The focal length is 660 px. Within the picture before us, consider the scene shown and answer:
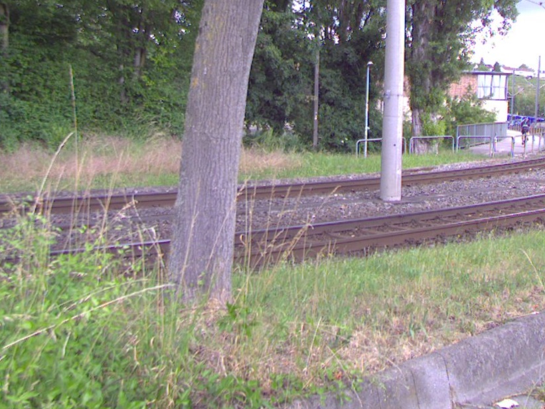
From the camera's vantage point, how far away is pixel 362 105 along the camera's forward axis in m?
31.2

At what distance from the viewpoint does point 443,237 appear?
8396 mm

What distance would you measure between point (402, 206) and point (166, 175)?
5.68m

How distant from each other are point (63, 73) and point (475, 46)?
1722cm

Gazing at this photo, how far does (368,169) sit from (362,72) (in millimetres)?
13967

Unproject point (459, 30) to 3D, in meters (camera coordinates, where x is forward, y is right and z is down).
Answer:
(27.27, 8.00, -7.16)

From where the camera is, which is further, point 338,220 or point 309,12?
point 309,12

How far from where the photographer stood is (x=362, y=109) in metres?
31.0

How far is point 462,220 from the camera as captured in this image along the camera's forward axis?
10720 millimetres

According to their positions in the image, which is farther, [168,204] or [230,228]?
[168,204]

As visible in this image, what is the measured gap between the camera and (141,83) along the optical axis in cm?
1973

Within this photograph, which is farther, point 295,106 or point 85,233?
point 295,106

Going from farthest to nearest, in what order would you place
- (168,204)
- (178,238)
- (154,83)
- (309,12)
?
1. (309,12)
2. (154,83)
3. (168,204)
4. (178,238)

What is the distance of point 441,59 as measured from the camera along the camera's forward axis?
2772 centimetres

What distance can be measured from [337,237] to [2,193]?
253 inches

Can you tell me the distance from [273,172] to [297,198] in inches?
199

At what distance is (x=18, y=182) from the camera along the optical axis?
13.2 metres

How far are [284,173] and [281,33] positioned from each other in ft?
38.2

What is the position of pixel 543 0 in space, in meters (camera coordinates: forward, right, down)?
(22.87, 9.84, -7.07)

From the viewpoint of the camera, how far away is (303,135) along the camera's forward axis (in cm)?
3071

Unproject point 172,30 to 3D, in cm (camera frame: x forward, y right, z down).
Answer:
(1900, -290, -486)

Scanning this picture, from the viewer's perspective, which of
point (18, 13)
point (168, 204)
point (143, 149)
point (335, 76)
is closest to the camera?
point (168, 204)

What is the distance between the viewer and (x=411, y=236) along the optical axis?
27.5ft
